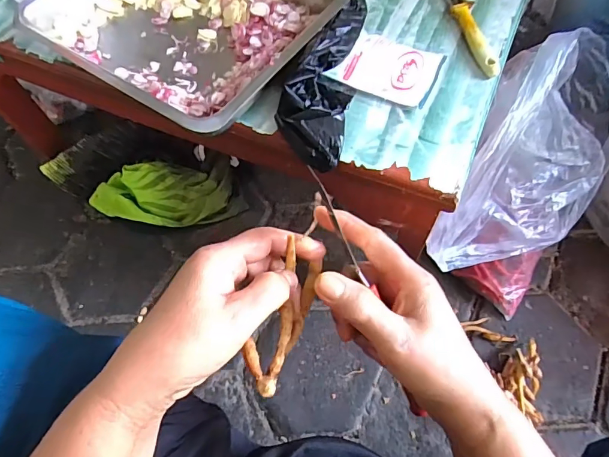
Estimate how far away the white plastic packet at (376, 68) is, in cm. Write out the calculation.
Opposite edges: (323, 72), (419, 104)
Real size ≈ 11.6 cm
Apparent size = √((419 - 323)² + (104 - 72)²) = 101 px
Focal length ≈ 430 px
Depth = focal length · real size / apparent size = 430 · 11.6 / 101 = 49.4 cm
